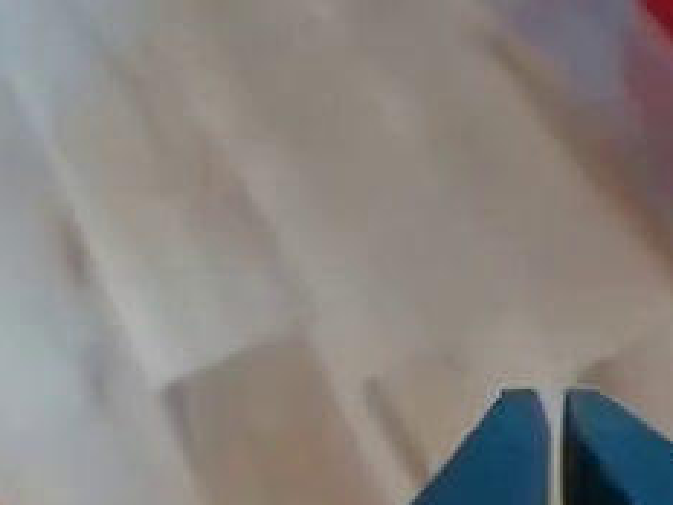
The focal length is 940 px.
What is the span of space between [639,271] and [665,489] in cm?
19.0

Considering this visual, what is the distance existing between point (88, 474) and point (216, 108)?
11.1cm

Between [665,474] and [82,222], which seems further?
[82,222]

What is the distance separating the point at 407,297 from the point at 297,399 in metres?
0.040

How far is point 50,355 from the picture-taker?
0.239 metres

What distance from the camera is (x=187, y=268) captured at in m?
0.253

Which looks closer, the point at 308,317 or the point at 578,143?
the point at 308,317

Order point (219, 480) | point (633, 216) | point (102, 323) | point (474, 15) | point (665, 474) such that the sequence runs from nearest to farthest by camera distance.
point (665, 474) < point (219, 480) < point (102, 323) < point (633, 216) < point (474, 15)

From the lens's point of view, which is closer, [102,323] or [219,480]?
[219,480]

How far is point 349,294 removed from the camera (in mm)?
249

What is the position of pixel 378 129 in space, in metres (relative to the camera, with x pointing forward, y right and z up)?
(0.280, 0.013, 0.036)

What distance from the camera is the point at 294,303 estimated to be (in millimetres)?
248

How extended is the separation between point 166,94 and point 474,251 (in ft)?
0.332

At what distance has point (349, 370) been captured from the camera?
0.781 feet

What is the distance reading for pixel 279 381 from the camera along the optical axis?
23.6 cm

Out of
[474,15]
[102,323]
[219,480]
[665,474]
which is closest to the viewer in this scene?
[665,474]

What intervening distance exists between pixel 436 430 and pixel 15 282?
0.368 feet

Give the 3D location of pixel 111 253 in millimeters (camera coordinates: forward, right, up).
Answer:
(255, -57, -1)

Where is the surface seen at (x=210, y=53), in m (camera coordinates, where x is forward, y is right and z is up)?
(0.293, -0.037, 0.060)

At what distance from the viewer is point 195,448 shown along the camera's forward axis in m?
0.227

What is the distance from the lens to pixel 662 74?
22.4 centimetres

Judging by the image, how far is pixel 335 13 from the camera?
11.98 inches

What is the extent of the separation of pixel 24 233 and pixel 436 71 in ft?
0.418
